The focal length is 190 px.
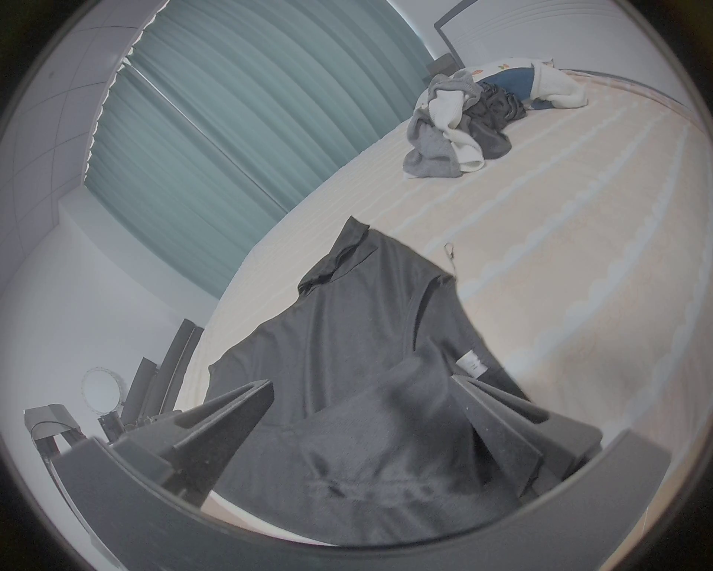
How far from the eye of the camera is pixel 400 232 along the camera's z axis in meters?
0.276

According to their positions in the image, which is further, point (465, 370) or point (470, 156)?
point (470, 156)

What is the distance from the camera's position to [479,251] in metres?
0.174

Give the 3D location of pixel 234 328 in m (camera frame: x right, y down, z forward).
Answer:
(-0.374, 0.134, 0.529)

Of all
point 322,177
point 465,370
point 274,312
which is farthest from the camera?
point 322,177

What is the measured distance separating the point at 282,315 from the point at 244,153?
1.586m

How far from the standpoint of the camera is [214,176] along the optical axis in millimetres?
1291

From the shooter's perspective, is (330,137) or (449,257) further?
(330,137)

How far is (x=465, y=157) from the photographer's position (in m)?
0.249

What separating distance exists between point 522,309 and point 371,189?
0.453m

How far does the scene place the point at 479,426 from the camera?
0.061 meters

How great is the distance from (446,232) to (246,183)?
1744 mm

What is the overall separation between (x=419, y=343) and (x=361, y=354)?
61mm

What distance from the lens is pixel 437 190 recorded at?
0.284 metres

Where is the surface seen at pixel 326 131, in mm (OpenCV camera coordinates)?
(-211, -1131, 1182)

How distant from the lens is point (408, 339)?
0.161 m

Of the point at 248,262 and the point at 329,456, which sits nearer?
the point at 329,456

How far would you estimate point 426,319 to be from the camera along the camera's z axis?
164mm

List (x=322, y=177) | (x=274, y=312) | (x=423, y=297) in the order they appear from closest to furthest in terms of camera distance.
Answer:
(x=423, y=297)
(x=274, y=312)
(x=322, y=177)

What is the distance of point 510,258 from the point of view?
14.8 centimetres

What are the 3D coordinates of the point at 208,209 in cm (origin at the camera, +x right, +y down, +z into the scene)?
(-139.6, -71.4, 147.4)

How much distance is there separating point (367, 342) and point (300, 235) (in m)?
0.557

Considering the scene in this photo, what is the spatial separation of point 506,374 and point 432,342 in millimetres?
60
